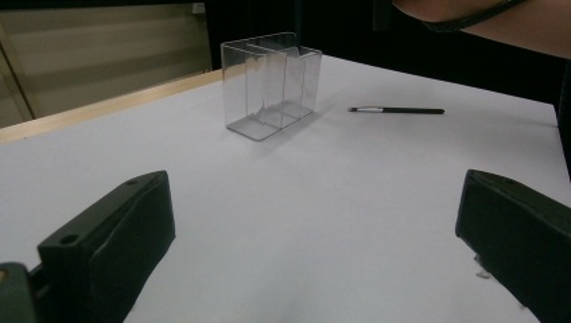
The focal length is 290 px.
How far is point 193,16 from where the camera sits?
5.269 ft

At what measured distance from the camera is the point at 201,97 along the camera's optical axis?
43.9cm

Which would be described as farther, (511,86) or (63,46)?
(63,46)

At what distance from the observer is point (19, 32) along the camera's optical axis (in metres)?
1.095

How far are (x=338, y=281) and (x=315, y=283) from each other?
0.016m

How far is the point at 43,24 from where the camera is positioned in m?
1.137

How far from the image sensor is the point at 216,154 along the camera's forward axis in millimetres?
315

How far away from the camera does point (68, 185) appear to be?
0.257 meters

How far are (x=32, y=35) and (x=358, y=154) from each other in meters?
1.408

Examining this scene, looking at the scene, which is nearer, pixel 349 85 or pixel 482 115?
pixel 482 115

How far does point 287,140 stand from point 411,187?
0.478 ft

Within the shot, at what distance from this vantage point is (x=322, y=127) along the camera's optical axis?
1.263ft

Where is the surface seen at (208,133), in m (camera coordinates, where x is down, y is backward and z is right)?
(-0.033, -0.351, -0.092)

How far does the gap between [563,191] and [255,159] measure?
321 millimetres

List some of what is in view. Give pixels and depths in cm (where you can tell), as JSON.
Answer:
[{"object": "clear plastic organizer box", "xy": [271, 82]}, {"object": "thin black brush", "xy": [397, 109], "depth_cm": 44.1}]

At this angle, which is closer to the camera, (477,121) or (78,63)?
(477,121)

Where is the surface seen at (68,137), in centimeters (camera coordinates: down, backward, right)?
(-2.6, -32.1, -24.1)

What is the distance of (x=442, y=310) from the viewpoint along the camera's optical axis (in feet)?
0.596
